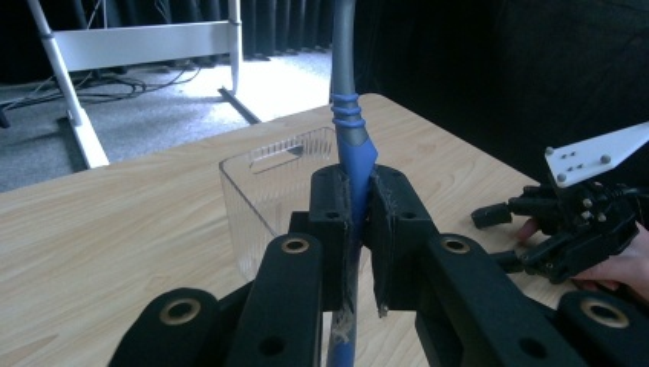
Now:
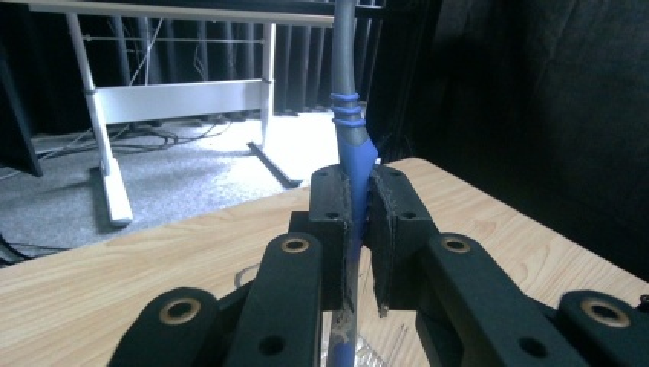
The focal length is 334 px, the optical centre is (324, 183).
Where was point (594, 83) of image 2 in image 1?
[546, 21]
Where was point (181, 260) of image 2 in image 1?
[171, 178]
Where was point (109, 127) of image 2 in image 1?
[72, 75]
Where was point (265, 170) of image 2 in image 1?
[238, 116]
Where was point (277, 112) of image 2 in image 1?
[247, 56]
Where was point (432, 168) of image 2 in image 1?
[387, 102]
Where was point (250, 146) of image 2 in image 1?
[221, 92]
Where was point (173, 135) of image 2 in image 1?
[141, 83]
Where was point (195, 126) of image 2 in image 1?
[162, 72]
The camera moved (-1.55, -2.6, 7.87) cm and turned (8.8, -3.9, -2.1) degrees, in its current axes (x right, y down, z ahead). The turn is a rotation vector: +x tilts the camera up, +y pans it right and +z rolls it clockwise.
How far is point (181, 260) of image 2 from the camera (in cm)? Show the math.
In image 1: (171, 178)
Lens distortion: small
Without the rotation = (171, 178) rotated by (-8.8, 3.9, 2.1) degrees = (196, 224)
Disparity in y = 224 - 260 = -36 px
Pixels from centre = 224 - 183 = 41 px
Depth = (focal length × move down - pixels from centre × move ahead) / disparity = (334 × (-2.6) - 41 × 7.87) / (-36) = (-868.4 - 322.67) / (-36) = -1191.07 / (-36) = 33.1 cm
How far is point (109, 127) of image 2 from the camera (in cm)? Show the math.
In image 1: (72, 75)
Lens distortion: small
Without the rotation = (72, 75) rotated by (-8.8, 3.9, 2.1) degrees = (117, 125)
Disparity in x = 117 - 109 = 8 px, too small to triangulate
Depth ≈ 173.8 cm
